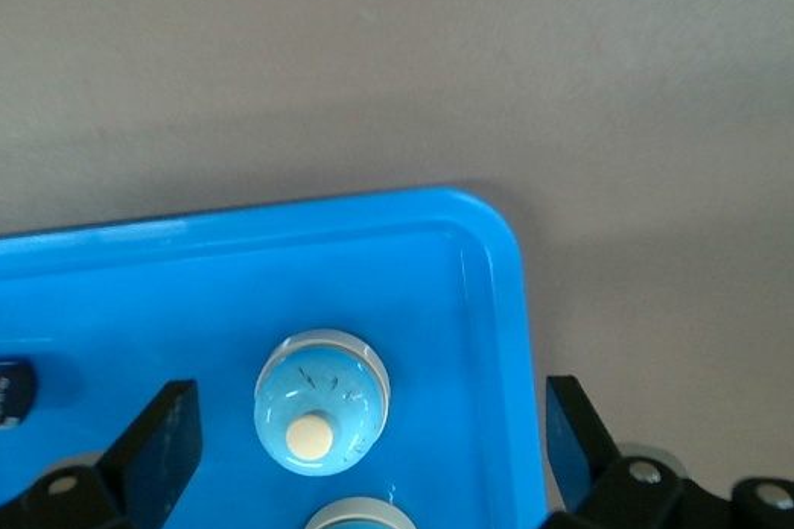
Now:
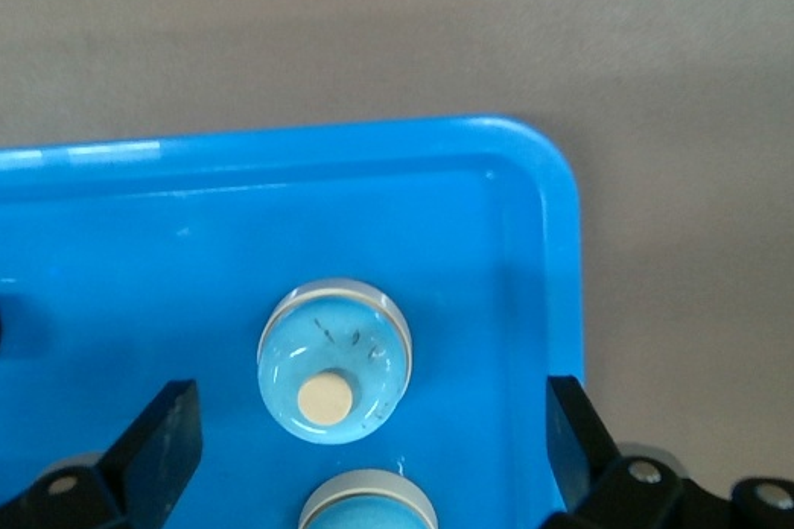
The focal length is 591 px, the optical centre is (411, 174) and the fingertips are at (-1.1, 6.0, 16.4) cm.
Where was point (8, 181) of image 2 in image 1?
[42, 258]
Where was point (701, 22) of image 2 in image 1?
[627, 91]
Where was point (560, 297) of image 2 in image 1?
[508, 336]
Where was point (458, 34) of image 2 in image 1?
[416, 115]
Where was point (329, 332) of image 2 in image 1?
[311, 379]
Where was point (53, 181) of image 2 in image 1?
[79, 258]
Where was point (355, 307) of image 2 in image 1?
[334, 355]
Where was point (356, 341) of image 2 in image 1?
[335, 386]
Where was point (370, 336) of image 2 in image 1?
[347, 381]
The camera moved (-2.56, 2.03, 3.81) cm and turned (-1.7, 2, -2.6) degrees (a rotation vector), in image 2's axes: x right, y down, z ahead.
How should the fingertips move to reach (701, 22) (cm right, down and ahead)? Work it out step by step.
Same point in image 1: (627, 91)
Lens distortion: small
Without the rotation = (627, 91) rotated by (1.7, -2, 2.6) degrees = (609, 84)
Parallax in x = 609 - 701 = -92 px
Pixels from centre = 609 - 411 = 198 px
Depth = (focal length * move right - pixels from centre * move ahead) / parallax = (591 * (-2.56) - 198 * 3.81) / (-92) = (-1512.96 - 754.38) / (-92) = -2267.34 / (-92) = 24.6 cm
Right of the camera = (x - centre x) * depth / focal length = (701 - 411) * 24.6 / 591 = 12.1 cm
Down from the camera = (y - centre y) * depth / focal length = (22 - 174) * 24.6 / 591 = -6.3 cm
Offset = (right, down, depth) - fingertips = (12.1, -6.3, 24.6) - (-1.1, 6.0, 16.4) = (13.2, -12.3, 8.2) cm
Between the fingers? no
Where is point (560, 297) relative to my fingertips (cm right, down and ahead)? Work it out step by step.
Same point in image 1: (508, 336)
Lens distortion: small
Without the rotation = (508, 336) rotated by (1.7, -2, 2.6) degrees = (479, 320)
Parallax in x = 479 - 560 = -81 px
Pixels from centre = 479 - 411 = 68 px
Depth = (focal length * move right - pixels from centre * move ahead) / parallax = (591 * (-2.56) - 68 * 3.81) / (-81) = (-1512.96 - 259.08) / (-81) = -1772.04 / (-81) = 21.9 cm
Right of the camera = (x - centre x) * depth / focal length = (560 - 411) * 21.9 / 591 = 5.5 cm
Down from the camera = (y - centre y) * depth / focal length = (297 - 174) * 21.9 / 591 = 4.6 cm
Offset = (right, down, depth) - fingertips = (5.5, 4.6, 21.9) - (-1.1, 6.0, 16.4) = (6.6, -1.4, 5.5) cm
Between the fingers? no
